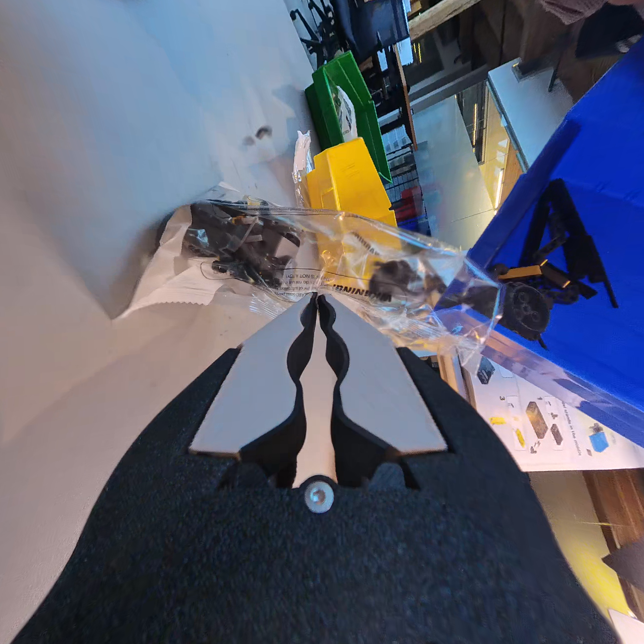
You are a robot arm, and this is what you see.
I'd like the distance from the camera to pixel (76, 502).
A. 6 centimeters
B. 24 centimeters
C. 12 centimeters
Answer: C
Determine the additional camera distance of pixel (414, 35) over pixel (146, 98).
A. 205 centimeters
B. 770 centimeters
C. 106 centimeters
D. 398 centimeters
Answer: D
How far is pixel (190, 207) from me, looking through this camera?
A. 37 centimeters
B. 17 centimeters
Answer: B
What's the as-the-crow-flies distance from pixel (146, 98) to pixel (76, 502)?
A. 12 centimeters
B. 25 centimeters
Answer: B
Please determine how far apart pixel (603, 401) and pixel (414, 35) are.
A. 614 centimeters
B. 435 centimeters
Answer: A
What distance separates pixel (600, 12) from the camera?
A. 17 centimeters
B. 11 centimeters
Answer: A
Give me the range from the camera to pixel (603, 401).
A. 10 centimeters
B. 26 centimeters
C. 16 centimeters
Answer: C
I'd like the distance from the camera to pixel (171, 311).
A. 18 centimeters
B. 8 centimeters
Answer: A
